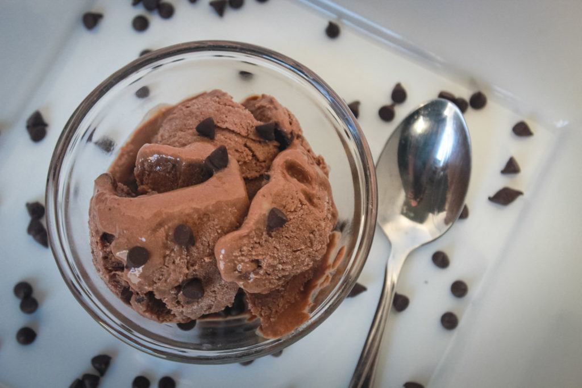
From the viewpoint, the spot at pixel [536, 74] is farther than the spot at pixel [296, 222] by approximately 53 mm.
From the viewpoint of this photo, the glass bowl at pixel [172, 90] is 199 mm away.
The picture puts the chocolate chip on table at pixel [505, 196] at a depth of 208 mm.
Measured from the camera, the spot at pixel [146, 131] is 188 mm away.
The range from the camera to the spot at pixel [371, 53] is 220 mm.
